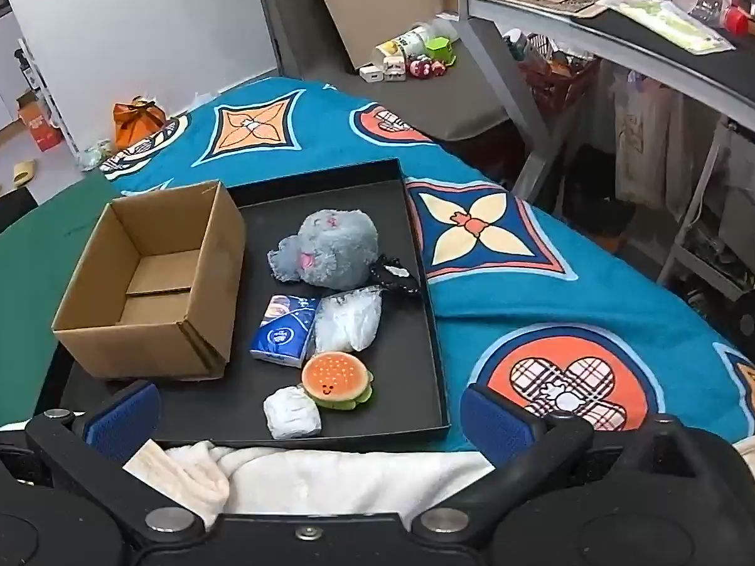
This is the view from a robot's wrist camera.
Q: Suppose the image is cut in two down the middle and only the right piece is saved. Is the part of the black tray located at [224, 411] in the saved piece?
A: no
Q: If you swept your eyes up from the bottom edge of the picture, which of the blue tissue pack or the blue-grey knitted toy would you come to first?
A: the blue tissue pack
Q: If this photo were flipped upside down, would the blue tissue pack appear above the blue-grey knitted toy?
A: yes
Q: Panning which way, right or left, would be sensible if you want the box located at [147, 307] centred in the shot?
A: left
